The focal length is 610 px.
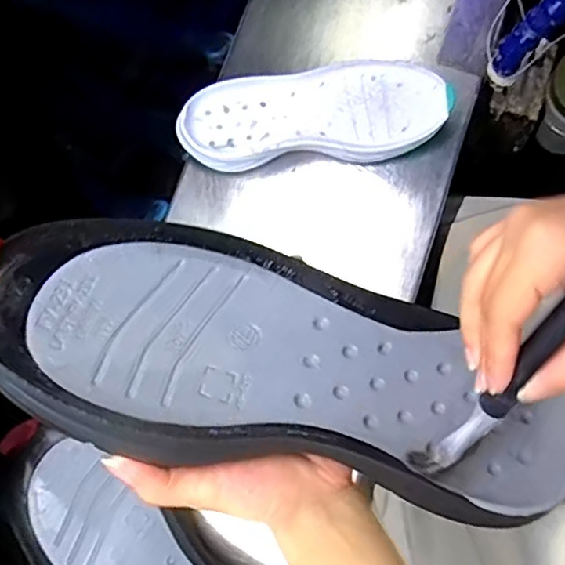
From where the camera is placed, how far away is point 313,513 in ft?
1.038

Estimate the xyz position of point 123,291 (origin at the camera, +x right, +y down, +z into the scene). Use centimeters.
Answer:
(-7.7, 0.4, 31.1)

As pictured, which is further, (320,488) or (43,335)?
(320,488)

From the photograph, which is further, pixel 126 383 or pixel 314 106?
pixel 314 106

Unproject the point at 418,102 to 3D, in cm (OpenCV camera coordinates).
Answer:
(12.0, -15.9, 51.3)

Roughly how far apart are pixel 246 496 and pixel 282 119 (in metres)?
0.338

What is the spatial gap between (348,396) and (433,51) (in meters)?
0.366

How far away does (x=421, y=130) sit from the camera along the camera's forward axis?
0.510 m

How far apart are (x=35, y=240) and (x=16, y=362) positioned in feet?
0.193

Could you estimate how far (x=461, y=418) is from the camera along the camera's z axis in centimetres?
32.7

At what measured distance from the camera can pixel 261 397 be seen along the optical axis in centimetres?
31.1

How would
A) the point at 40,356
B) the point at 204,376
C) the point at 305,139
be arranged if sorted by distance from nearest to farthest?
the point at 40,356
the point at 204,376
the point at 305,139

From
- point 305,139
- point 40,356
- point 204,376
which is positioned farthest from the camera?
point 305,139

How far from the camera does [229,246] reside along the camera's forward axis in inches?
13.31

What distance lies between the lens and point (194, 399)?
11.91 inches

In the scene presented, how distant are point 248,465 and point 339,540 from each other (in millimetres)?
65

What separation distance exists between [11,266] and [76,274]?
0.091 feet

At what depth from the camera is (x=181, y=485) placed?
0.294m

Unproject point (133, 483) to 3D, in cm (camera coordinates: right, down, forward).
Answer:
(-6.5, 8.9, 28.8)

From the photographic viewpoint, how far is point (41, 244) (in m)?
0.299

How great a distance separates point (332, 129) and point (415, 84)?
0.084 meters

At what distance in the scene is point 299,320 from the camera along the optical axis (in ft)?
1.090

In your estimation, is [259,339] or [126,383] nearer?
[126,383]
